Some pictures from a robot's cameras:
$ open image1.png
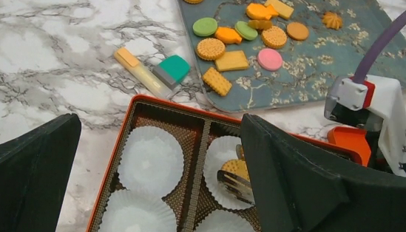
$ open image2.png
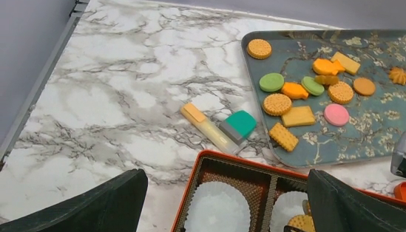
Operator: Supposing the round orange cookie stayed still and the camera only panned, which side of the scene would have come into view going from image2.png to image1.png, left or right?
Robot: right
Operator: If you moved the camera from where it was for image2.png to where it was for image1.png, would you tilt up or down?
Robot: down
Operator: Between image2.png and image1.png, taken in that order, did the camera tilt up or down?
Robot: down
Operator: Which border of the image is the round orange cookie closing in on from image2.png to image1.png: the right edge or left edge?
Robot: left edge
